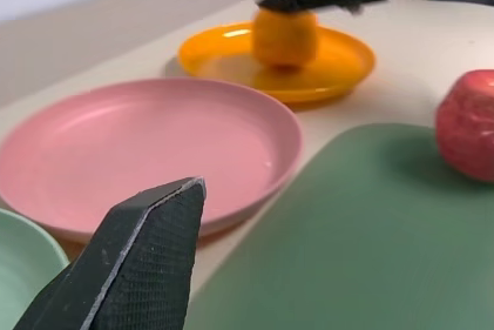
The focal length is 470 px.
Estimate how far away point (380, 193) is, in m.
0.305
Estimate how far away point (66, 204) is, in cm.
26.8
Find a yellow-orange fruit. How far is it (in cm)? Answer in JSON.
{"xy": [283, 38], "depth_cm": 42.6}
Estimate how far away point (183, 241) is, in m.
0.087
